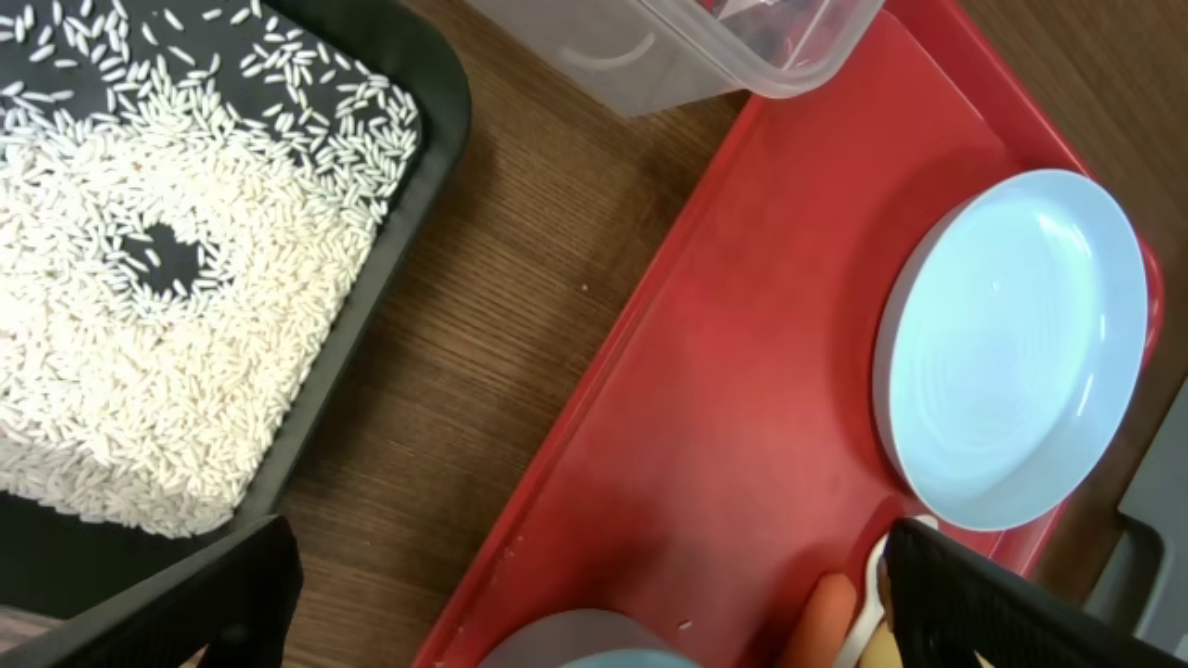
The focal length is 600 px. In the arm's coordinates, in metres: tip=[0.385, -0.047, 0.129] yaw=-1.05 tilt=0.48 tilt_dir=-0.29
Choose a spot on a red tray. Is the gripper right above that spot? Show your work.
Red tray: pixel (711, 490)
Spot straight below the gripper: (459, 378)
Gap right in the image ≈ 0.110 m
Gap up in the image ≈ -0.058 m
Image right, in the arm's axes = (cos(yaw), sin(yaw)) = (cos(-1.05), sin(-1.05)) = (0.498, -0.867)
Image up, in the arm's axes = (-sin(yaw), cos(yaw)) = (0.867, 0.498)
Move = gap right · image right + gap up · image up = 0.110 · (0.498, -0.867) + (-0.058) · (0.867, 0.498) = (0.004, -0.124) m
Target = tip + move = (0.385, -0.047) + (0.004, -0.124) = (0.389, -0.171) m
Distance to move = √(0.004² + (-0.124)²) = 0.124 m
Lined up (within 0.02 m)? 0.124 ≥ 0.02, so no
